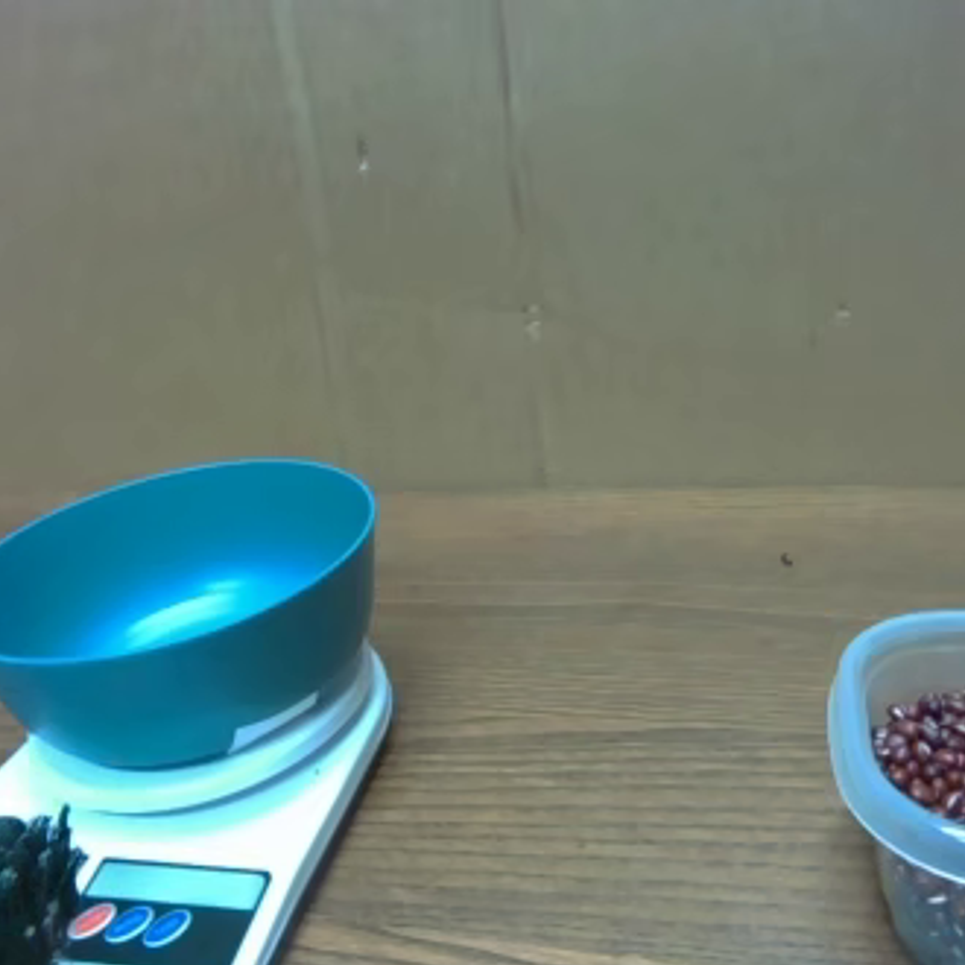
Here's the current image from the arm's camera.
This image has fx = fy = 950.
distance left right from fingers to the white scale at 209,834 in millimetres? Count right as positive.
-119
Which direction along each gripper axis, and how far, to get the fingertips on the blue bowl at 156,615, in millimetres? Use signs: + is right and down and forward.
[-179, 152, 311]
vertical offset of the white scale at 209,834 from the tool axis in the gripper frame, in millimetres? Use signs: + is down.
173
